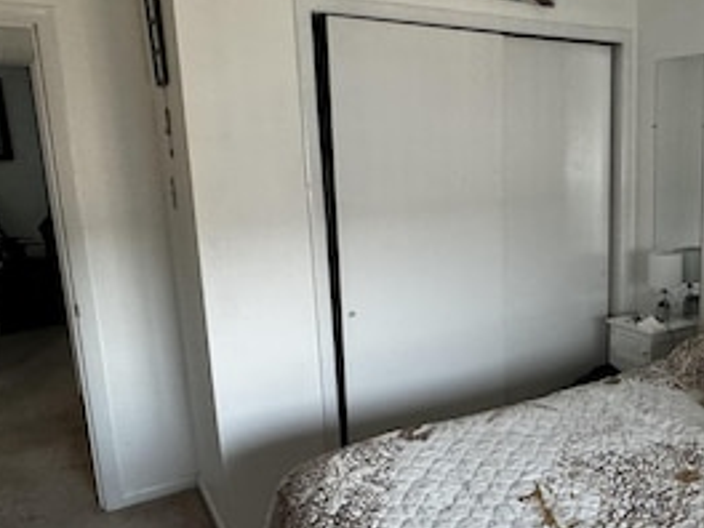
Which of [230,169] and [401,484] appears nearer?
[401,484]

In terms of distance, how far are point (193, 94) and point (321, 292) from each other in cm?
76

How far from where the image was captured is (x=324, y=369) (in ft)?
8.64

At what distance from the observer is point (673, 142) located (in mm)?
2925

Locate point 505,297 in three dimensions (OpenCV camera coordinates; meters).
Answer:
(0.69, 0.15, 2.93)

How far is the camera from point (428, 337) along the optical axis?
281cm

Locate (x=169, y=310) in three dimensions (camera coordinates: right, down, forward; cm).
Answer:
(-67, 19, 308)

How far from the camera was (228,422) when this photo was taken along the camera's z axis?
252 centimetres

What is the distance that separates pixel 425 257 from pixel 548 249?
0.63 metres

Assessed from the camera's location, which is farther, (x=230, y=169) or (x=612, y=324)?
(x=612, y=324)

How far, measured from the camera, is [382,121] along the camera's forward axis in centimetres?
259

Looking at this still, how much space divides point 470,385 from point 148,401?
130 cm

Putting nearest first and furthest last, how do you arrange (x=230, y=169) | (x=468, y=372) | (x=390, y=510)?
(x=390, y=510)
(x=230, y=169)
(x=468, y=372)

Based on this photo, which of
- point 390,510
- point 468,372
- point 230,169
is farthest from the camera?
point 468,372

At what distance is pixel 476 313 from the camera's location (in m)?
2.89

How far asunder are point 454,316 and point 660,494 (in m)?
1.48

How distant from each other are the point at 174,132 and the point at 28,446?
6.66 feet

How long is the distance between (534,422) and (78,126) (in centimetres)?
198

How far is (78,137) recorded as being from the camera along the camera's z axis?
2.86 meters

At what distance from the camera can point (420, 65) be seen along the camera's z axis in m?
2.60

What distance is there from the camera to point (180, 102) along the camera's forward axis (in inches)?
93.7

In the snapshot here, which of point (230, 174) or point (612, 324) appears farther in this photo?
point (612, 324)

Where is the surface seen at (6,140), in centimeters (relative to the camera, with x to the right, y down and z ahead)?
(-246, -94, 621)
